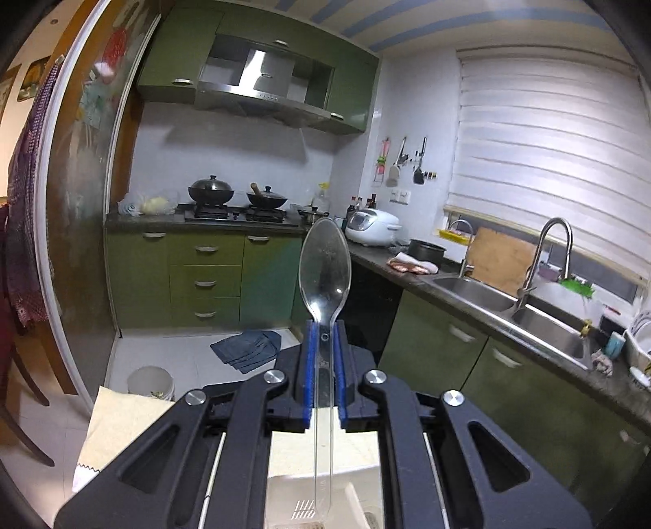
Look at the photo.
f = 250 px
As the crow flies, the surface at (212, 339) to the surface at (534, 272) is 192.3 centimeters.
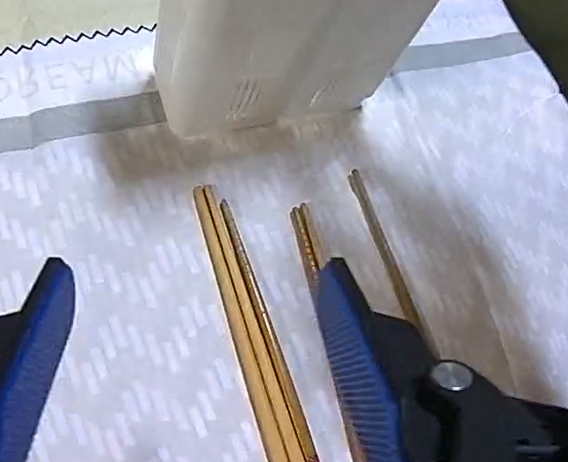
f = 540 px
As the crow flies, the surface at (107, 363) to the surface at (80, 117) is 14.1 centimeters.
